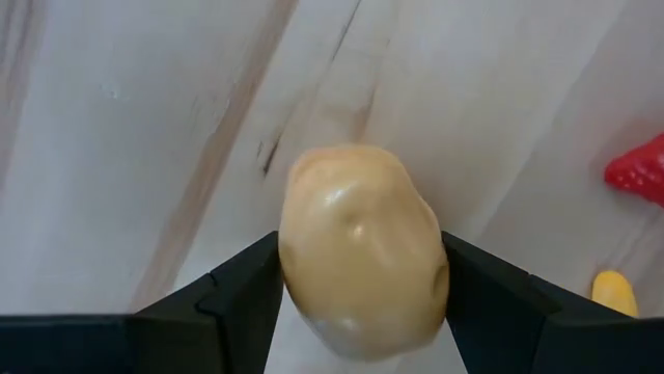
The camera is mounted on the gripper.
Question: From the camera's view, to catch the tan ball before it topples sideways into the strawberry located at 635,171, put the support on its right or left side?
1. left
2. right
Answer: 2

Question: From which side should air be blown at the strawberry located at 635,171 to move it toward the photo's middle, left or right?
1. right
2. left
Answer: 1

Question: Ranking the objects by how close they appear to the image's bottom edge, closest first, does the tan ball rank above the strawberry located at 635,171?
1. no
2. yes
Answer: 2

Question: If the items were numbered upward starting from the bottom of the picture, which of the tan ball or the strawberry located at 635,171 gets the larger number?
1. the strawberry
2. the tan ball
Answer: 1

